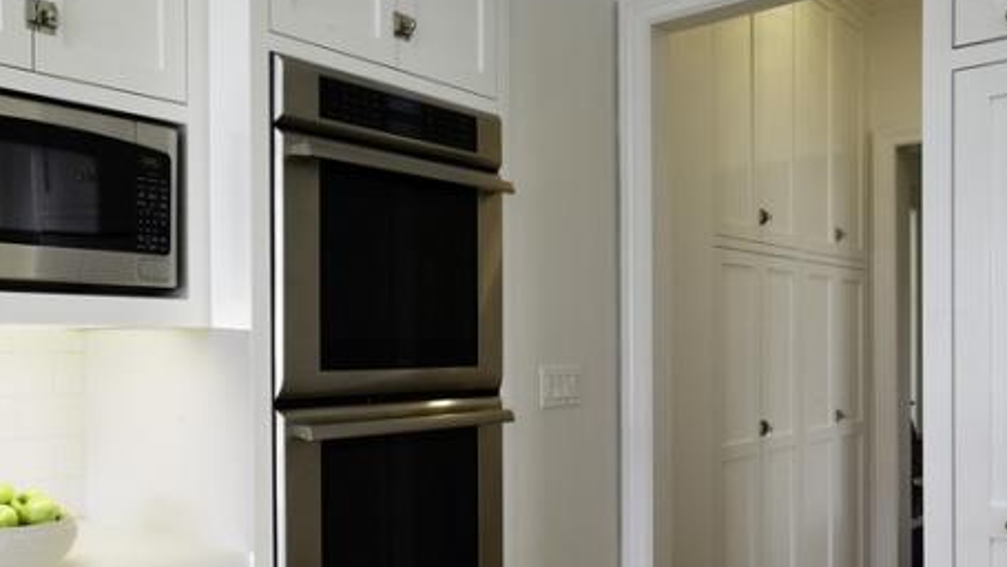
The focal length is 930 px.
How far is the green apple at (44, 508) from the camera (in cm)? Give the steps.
Edges: (18, 513), (62, 508)
True span ≈ 7.8 cm
Apparent span = √((62 − 18)² + (513 − 508)²) = 44 px
Depth = focal length × true span / apparent span = 930 × 7.8 / 44 = 164.9 cm
